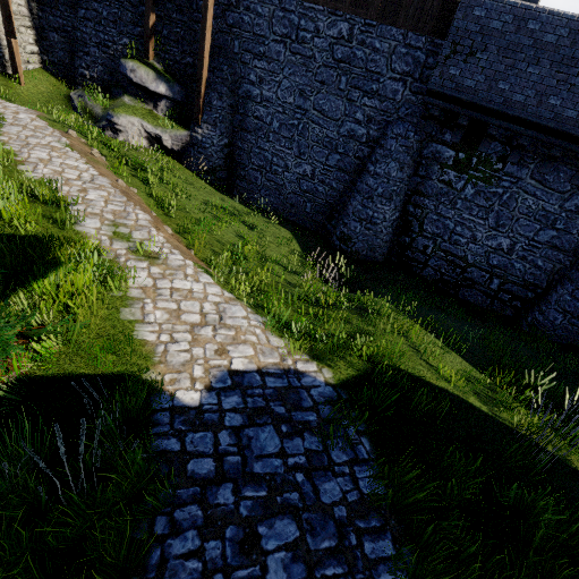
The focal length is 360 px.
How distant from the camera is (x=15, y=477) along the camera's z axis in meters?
3.63

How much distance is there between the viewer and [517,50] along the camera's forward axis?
1082cm

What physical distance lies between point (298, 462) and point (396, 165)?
11769 mm

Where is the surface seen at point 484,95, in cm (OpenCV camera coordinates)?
(616, -609, 1159)

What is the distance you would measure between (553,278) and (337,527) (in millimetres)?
13013

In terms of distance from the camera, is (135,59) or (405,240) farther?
(135,59)

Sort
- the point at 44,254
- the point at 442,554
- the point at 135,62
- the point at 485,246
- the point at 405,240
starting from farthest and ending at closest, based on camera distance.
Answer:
the point at 135,62 > the point at 405,240 > the point at 485,246 > the point at 44,254 > the point at 442,554

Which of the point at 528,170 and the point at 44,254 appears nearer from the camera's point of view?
the point at 44,254

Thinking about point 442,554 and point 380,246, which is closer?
point 442,554

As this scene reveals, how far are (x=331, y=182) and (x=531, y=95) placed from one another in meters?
7.35

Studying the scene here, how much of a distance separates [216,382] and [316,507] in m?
2.12

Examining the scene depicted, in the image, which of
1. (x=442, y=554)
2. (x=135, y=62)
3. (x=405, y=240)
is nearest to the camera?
(x=442, y=554)

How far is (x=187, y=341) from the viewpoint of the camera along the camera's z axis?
578cm

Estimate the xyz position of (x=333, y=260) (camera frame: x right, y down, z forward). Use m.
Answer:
(1.72, -1.11, 14.06)

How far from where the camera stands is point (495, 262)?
536 inches

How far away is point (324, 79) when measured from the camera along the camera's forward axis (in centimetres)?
1432

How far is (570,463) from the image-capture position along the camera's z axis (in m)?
5.71

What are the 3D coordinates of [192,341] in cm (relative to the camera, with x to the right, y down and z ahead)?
(-156, 84, 581)

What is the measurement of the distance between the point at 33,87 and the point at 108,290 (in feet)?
53.6

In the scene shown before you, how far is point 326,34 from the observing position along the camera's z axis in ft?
44.9

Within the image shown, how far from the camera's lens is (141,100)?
16832mm

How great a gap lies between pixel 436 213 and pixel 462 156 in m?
2.13

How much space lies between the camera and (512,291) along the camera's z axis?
44.9 ft
